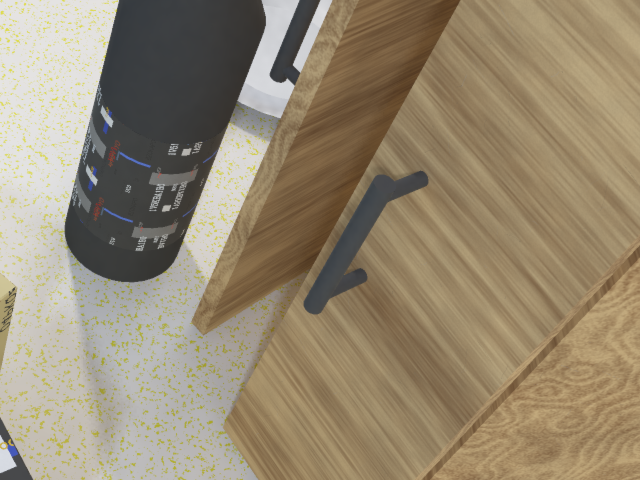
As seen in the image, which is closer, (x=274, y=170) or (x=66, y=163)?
(x=274, y=170)

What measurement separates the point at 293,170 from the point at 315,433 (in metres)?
0.161

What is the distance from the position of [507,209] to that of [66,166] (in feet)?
1.519

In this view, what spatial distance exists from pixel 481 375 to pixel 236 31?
0.248m

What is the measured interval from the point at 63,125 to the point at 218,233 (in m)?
0.154

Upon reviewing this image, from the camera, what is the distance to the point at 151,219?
28.71 inches

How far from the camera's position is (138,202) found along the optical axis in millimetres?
713

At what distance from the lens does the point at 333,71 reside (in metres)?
0.582

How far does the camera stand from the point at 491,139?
1.508 ft

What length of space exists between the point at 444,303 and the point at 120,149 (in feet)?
0.871

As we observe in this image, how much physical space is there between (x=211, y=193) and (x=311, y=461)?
28.1cm

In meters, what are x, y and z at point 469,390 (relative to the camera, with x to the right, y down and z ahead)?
(0.074, 0.074, 0.524)

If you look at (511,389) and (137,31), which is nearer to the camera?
(511,389)

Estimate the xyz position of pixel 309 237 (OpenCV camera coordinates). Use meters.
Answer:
(-0.008, -0.002, 0.783)

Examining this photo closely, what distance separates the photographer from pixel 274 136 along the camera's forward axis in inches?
24.68

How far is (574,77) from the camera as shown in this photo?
1.365 ft

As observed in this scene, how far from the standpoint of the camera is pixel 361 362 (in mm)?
586

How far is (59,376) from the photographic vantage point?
0.721 m

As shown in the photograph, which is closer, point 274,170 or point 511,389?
point 511,389

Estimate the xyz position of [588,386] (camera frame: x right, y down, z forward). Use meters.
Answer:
(0.131, 0.072, 0.521)

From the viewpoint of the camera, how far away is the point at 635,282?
1.478 ft

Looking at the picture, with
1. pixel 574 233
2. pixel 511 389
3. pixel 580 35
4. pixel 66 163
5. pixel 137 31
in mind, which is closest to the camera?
pixel 580 35

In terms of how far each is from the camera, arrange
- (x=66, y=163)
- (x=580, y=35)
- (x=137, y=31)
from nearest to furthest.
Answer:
1. (x=580, y=35)
2. (x=137, y=31)
3. (x=66, y=163)
